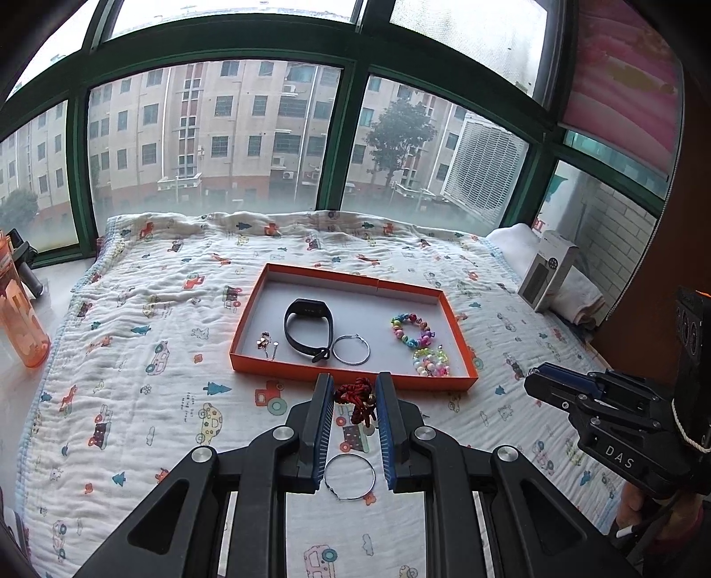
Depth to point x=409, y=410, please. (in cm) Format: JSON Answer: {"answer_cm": 9.7}
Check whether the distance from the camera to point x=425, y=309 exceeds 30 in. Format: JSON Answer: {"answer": false}
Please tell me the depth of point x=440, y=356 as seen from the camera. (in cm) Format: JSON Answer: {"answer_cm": 36.7}
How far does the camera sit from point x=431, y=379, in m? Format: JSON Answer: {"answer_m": 0.308}
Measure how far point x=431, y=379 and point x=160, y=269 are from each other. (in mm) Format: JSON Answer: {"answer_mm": 468}
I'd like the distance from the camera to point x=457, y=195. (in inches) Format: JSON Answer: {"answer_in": 27.5}
